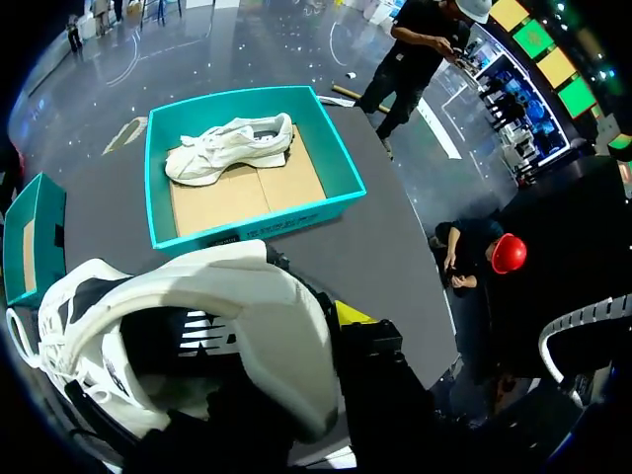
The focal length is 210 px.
Operator: Of pixel x=307, y=60 and pixel x=294, y=109, which sits deeper in the scene?
1. pixel x=307, y=60 2. pixel x=294, y=109
Robot: 1
Operator: Report the point-to-point distance between pixel x=467, y=228 and pixel x=421, y=160.
1. 20.2 in 2. 29.6 in 3. 43.3 in 4. 63.4 in
Robot: 3
Operator: If you stretched a string from pixel x=276, y=52 straight to pixel x=323, y=137, how long would it be?
1. 188.6 in 2. 24.2 in 3. 48.0 in 4. 95.1 in
Robot: 4
Operator: Along the viewing direction, how far away is pixel x=467, y=228?
1. 85.5 in 2. 46.4 in
Robot: 2
